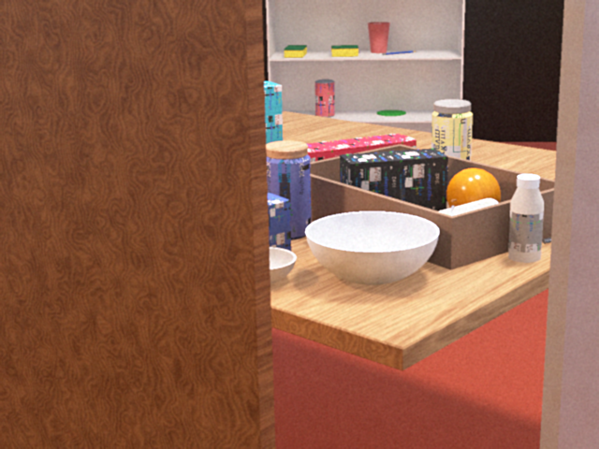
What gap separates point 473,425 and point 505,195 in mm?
779

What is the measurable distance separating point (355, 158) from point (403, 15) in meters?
1.949

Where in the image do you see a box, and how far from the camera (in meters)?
(400, 175), 1.603 meters

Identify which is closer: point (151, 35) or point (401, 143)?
point (151, 35)

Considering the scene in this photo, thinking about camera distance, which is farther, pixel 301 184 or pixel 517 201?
pixel 301 184

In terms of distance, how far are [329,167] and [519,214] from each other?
0.409 meters

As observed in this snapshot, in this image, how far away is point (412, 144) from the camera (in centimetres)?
184.5

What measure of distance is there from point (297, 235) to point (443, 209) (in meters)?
0.262

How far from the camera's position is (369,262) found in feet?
4.215

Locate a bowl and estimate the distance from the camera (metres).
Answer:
(372, 238), 1.442 metres

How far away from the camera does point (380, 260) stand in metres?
1.282

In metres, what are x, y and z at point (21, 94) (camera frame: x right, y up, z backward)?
(-0.303, 0.142, -1.104)

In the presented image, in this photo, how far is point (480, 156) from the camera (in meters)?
2.028

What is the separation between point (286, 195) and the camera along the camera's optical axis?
1507 mm

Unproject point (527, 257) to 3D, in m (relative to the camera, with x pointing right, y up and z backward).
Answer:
(0.318, -0.046, -1.413)

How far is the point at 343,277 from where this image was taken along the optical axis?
132.8cm

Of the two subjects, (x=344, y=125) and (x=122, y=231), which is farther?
(x=344, y=125)

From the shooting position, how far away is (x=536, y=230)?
4.607 feet

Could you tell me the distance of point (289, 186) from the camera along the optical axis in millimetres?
1503
